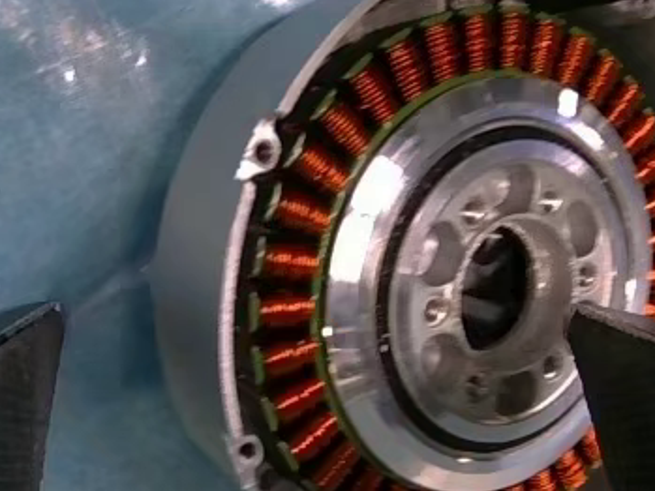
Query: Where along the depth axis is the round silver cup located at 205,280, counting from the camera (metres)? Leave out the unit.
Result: 0.088
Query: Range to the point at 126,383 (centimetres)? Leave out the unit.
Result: 10.9
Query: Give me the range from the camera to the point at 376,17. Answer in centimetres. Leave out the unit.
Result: 10.3
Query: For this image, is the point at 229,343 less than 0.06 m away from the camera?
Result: no
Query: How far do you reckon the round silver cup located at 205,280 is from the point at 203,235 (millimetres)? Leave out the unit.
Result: 6
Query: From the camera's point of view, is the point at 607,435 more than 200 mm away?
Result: no
